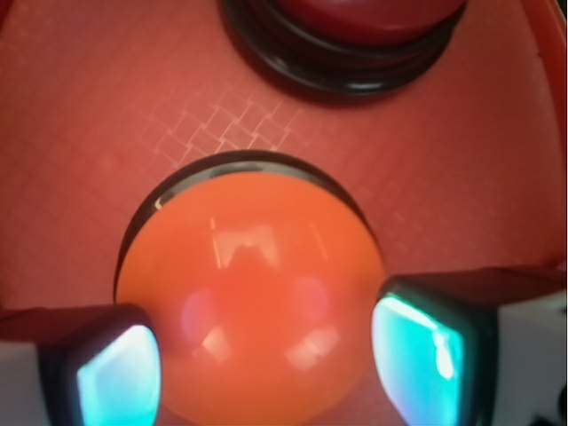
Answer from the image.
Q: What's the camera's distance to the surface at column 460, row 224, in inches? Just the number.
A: 4.4
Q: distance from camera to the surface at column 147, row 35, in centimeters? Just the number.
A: 9.8
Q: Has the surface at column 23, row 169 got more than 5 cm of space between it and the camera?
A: Yes.
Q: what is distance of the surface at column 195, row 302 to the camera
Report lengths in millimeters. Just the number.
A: 72
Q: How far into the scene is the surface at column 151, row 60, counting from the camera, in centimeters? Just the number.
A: 9.9
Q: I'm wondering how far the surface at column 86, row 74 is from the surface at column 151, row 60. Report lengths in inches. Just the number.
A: 0.9
